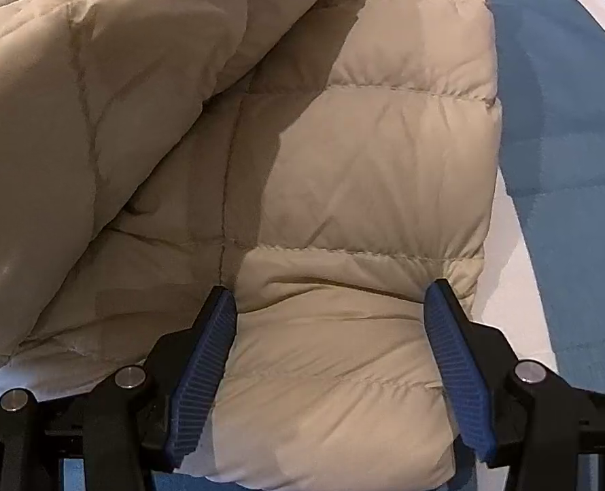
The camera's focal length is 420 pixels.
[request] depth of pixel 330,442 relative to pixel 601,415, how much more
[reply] 1.1 inches.
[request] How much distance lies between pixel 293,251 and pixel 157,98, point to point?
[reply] roughly 2.0 inches
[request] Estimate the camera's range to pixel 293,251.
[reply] 4.3 inches or so.
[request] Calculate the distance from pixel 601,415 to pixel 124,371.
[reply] Approximately 3.8 inches.
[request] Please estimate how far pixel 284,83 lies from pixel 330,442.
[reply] approx 3.7 inches
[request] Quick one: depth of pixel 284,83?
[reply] That's 4.4 inches.
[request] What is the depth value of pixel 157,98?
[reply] Around 3.5 inches.
